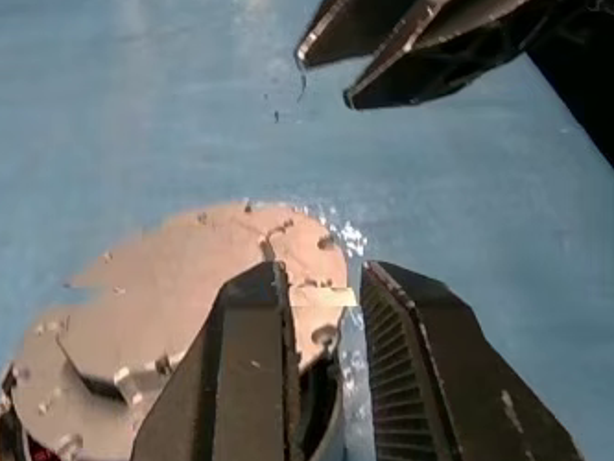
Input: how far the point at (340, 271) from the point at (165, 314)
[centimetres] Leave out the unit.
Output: 4
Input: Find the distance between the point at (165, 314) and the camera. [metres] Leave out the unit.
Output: 0.17
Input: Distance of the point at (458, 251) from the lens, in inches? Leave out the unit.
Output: 11
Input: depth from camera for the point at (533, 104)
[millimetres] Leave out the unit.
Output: 340
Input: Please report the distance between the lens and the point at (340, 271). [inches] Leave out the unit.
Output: 7
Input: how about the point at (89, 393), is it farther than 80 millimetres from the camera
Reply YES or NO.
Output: YES.
